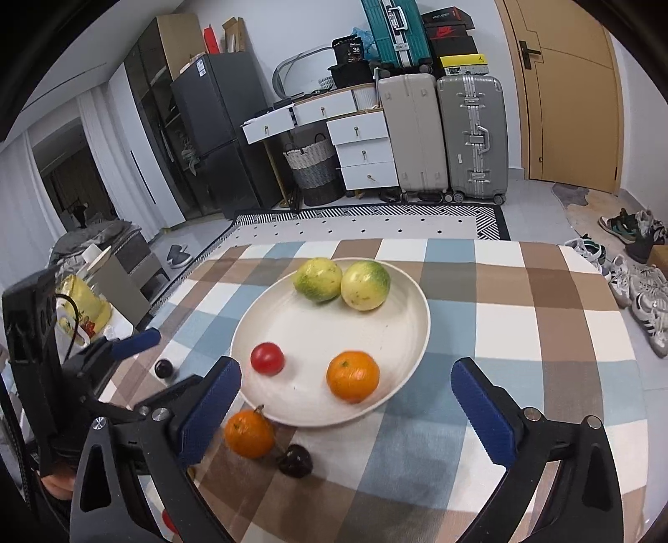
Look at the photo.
(1) Quick one: how much further out is the point at (270,255) than the point at (331,366)? Roughly is fine.
Solution: 29 cm.
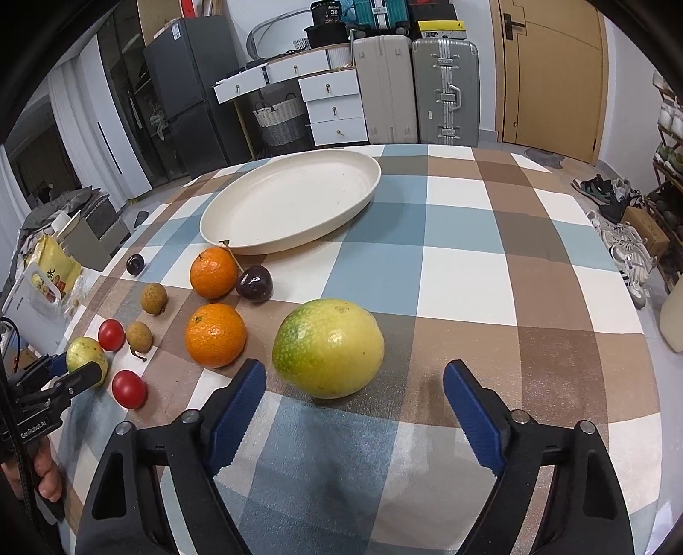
(2) Quick one: how much further out is the point at (208,218) than the point at (199,437)? Roughly is fine.
Solution: 24 cm.
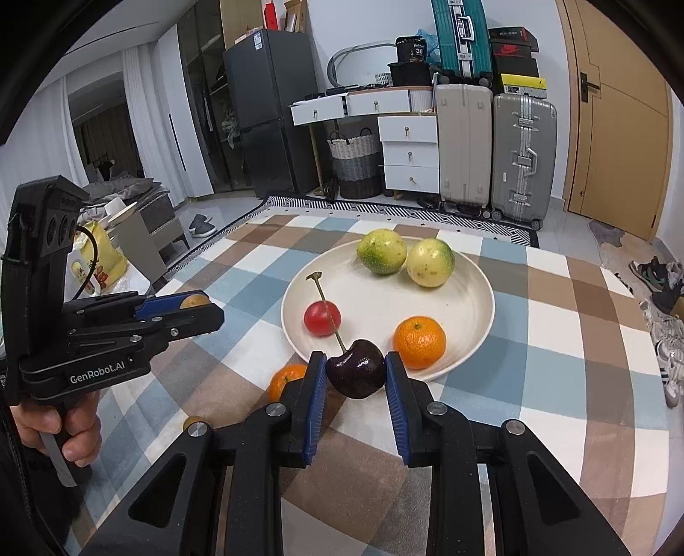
(3) Quick one: how much further out is the point at (301,96) than the point at (175,357)? Roughly is fine.
Solution: 184 cm.
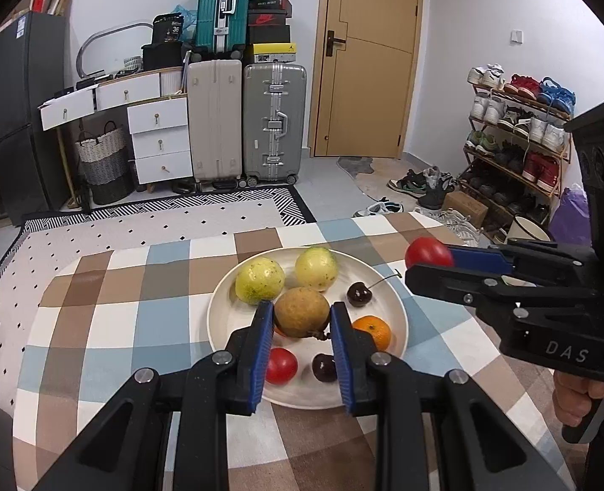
(4) Quick one: how much further out is the point at (257,47) than the point at (164,61)? Roughly is fine.
Solution: 21 cm.
